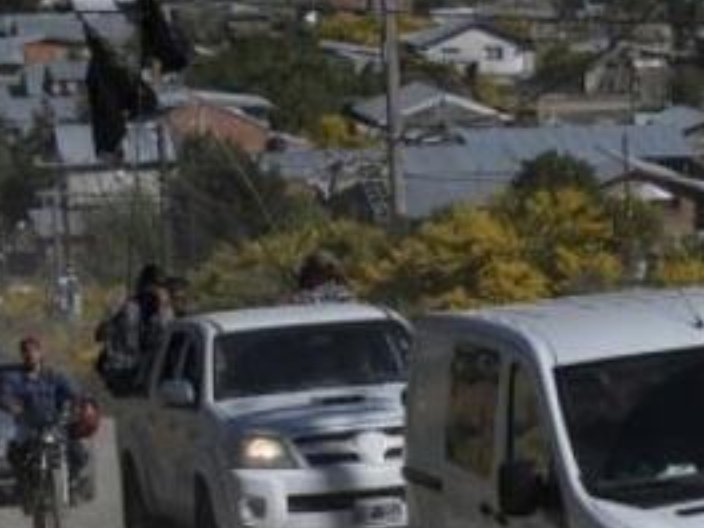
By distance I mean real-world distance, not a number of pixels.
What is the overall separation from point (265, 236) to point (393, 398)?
2619 centimetres

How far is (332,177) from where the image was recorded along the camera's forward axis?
54.9 meters

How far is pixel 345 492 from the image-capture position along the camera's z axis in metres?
16.8

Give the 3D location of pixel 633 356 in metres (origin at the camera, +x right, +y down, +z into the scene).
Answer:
(1.05, 0.34, 12.48)

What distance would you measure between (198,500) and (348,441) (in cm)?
110

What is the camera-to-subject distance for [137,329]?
21.3 metres

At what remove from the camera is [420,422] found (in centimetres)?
1400

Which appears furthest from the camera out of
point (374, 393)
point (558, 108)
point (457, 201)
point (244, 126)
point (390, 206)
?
point (558, 108)

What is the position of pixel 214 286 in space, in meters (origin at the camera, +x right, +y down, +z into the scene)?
(-1.49, 0.25, 36.41)

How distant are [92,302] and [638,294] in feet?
105

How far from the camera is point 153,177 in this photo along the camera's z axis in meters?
57.1

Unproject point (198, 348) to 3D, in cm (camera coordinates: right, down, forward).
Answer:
(-83, 46, 1823)

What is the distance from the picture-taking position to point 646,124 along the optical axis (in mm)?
67652

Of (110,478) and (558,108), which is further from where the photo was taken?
(558,108)

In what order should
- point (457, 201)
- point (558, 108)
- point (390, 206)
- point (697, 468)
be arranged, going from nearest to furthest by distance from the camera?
point (697, 468) → point (390, 206) → point (457, 201) → point (558, 108)

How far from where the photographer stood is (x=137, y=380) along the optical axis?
1958 cm

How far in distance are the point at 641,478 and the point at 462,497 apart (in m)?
1.34

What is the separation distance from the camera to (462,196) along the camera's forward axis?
174 ft

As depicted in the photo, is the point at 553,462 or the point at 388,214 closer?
the point at 553,462

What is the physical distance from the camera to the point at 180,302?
85.3 feet

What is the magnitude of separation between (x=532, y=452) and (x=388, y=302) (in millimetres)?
22688

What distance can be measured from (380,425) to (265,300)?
1629cm

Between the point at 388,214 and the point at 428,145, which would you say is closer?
the point at 388,214
